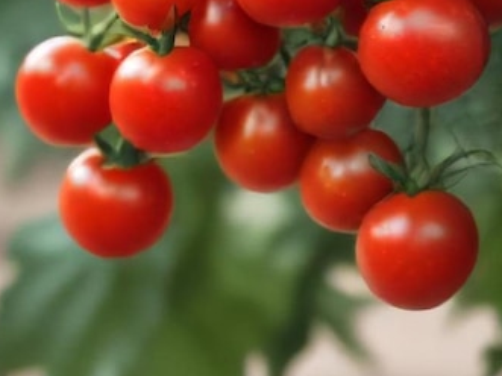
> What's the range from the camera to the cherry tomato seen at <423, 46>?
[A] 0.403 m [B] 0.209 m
A
